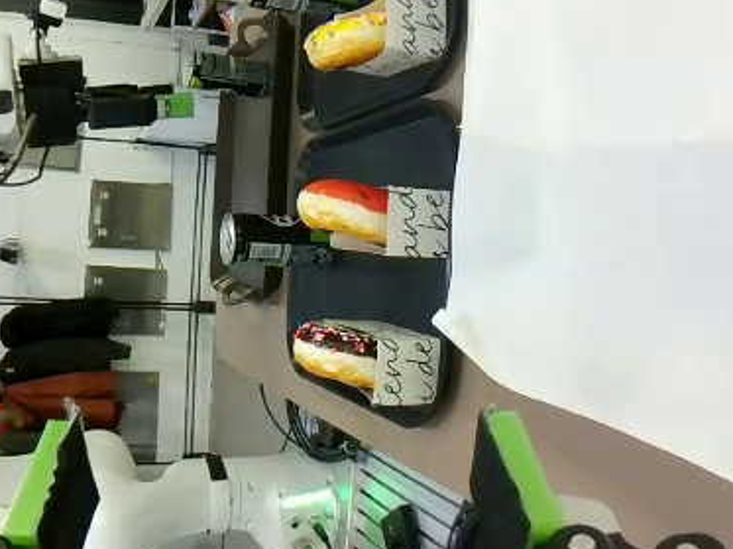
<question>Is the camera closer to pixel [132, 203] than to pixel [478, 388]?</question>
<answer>no</answer>
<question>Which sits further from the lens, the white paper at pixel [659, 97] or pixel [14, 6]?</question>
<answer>pixel [14, 6]</answer>
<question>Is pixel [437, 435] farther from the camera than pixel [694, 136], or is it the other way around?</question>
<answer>pixel [437, 435]</answer>
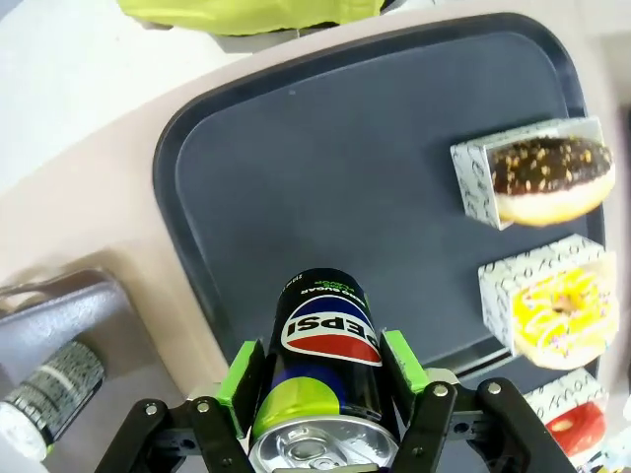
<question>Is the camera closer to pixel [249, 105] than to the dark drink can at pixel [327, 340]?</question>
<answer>no</answer>
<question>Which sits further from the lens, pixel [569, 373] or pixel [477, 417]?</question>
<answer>pixel [569, 373]</answer>
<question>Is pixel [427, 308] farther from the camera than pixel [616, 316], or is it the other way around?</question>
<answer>pixel [427, 308]</answer>
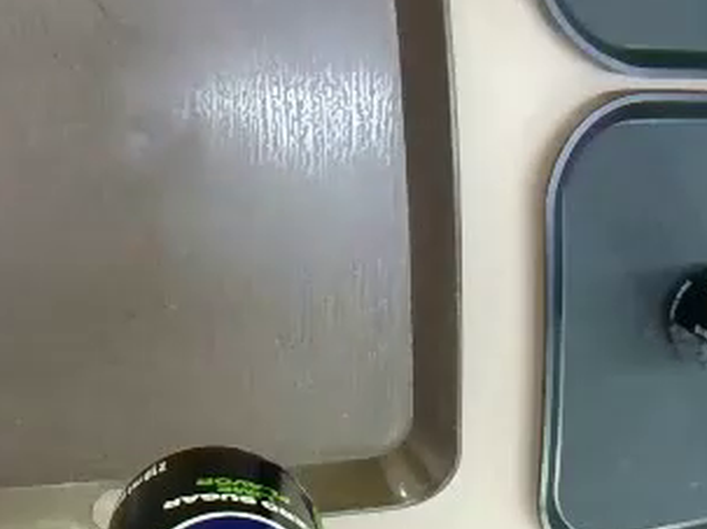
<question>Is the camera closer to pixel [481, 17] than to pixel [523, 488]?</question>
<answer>yes</answer>
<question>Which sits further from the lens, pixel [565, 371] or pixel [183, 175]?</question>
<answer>pixel [565, 371]</answer>
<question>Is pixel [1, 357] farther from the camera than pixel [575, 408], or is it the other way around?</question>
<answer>pixel [575, 408]</answer>
